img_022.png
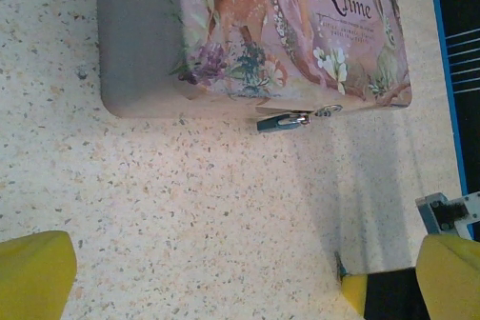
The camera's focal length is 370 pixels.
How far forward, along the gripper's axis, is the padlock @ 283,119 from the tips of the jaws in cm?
16.6cm more.
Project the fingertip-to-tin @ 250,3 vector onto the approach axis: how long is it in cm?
Approx. 12.7cm.
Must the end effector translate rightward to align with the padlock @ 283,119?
yes
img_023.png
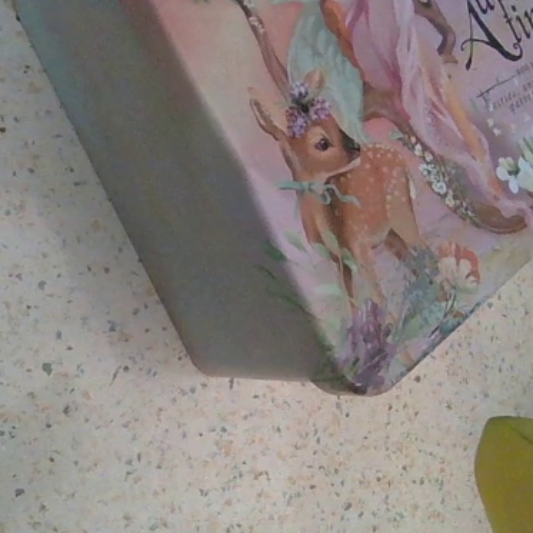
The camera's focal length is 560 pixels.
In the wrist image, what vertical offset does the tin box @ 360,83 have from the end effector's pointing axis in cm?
That's 3.9cm up, gripper frame.
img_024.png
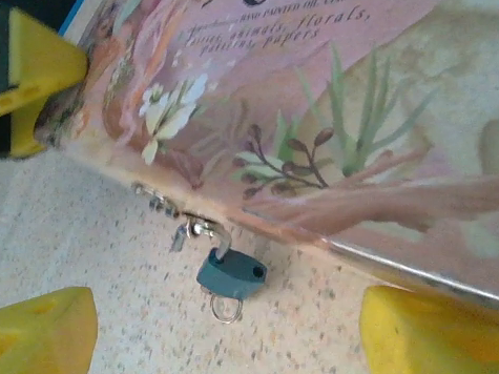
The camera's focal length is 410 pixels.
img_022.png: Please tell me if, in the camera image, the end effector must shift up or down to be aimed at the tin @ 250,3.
Move the hand up.
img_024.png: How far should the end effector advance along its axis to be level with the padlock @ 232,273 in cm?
Approximately 5.6cm.
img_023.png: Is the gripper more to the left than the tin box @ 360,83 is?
yes
